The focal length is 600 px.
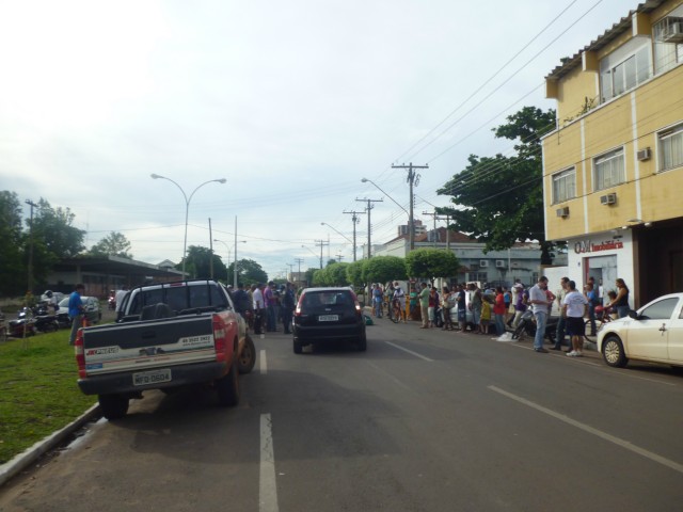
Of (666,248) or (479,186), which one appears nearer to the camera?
(666,248)

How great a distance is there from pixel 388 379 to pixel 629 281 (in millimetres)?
12795

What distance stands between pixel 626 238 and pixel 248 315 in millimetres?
12896

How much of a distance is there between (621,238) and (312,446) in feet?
57.0

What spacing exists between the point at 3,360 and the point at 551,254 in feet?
122

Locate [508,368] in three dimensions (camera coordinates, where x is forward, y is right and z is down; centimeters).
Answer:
(1184, 329, 221)

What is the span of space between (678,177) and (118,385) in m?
16.1

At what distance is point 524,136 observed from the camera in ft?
122

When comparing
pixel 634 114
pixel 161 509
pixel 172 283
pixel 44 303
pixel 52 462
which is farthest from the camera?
pixel 44 303

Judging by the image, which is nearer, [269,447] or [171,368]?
[269,447]

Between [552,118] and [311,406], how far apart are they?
32.8m

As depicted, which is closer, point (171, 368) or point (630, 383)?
point (171, 368)

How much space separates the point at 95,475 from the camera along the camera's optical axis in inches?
222

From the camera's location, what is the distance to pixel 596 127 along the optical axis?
21.0 metres

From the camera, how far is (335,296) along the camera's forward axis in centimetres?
1498

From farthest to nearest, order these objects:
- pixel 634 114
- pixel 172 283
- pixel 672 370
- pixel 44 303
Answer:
pixel 44 303, pixel 634 114, pixel 672 370, pixel 172 283

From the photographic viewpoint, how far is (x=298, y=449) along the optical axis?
20.3ft

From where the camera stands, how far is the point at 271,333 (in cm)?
2106

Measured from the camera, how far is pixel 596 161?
70.0 feet

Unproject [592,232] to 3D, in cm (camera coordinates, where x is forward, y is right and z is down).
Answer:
(2141, 894, -85)

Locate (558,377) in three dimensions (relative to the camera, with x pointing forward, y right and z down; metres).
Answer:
(10.80, 3.90, 2.17)

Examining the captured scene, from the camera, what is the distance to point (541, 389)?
30.8 ft

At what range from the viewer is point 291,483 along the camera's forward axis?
16.9ft
